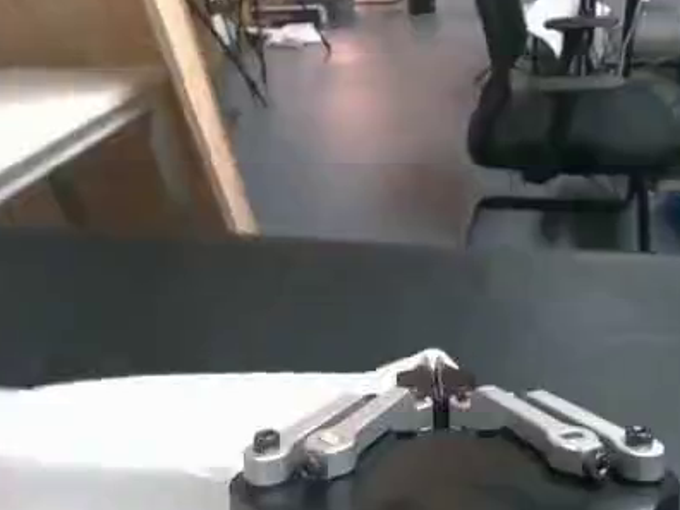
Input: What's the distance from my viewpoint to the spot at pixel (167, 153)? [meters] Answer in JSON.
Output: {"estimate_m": 1.209}
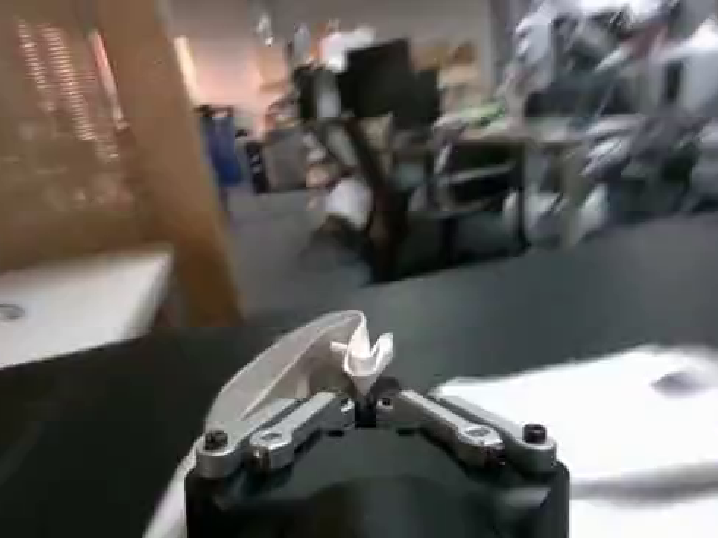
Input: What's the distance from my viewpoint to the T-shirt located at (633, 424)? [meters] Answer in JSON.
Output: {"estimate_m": 0.332}
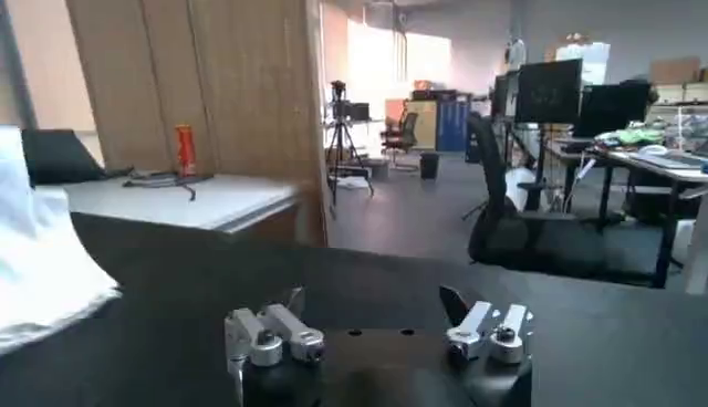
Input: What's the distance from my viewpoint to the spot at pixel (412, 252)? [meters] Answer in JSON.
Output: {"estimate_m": 2.935}
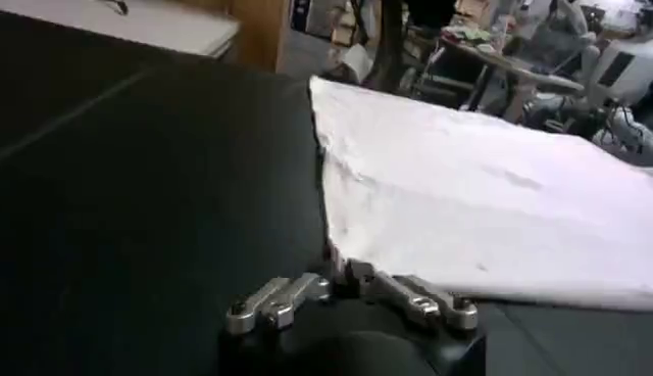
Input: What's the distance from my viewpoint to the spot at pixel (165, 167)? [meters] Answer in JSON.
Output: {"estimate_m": 0.284}
